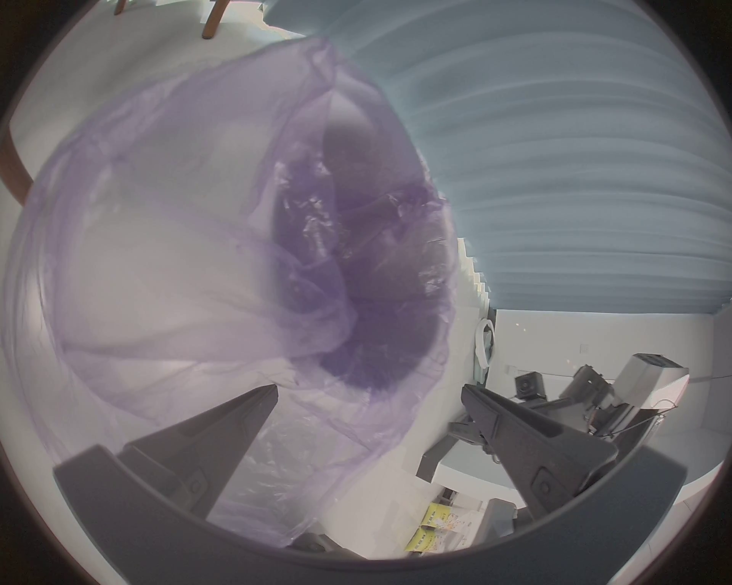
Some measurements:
| nearer to lens (pixel 534,305 / pixel 437,122) | pixel 437,122 |
| camera range to pixel 541,211 (metres) | 0.565 |
| pixel 479,132 z distance from camera (metres) | 0.412 |
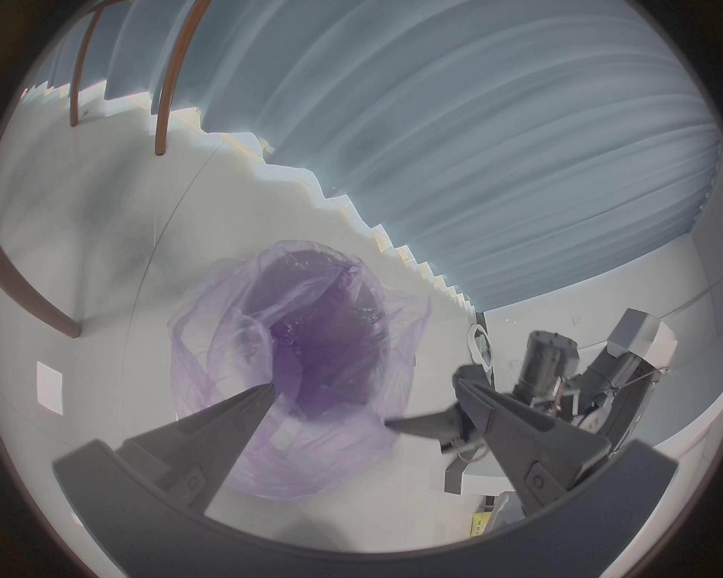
| nearer to lens (pixel 425,256 / pixel 192,268) | pixel 192,268 |
| camera range to pixel 313,226 (metres) | 0.581 |
| pixel 338,140 z distance from camera (metres) | 0.481 |
